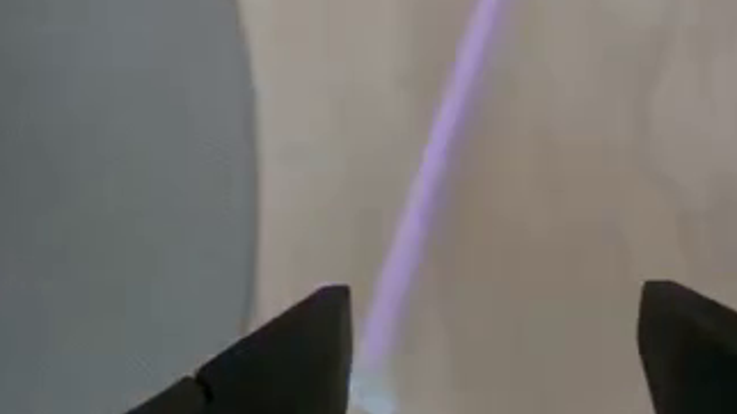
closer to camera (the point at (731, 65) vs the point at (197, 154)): point at (731, 65)
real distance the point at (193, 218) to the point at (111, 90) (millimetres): 42
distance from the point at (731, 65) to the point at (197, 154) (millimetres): 137
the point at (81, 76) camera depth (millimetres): 205
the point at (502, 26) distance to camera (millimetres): 182
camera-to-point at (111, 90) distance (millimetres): 203
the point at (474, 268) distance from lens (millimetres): 185
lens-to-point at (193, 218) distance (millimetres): 200
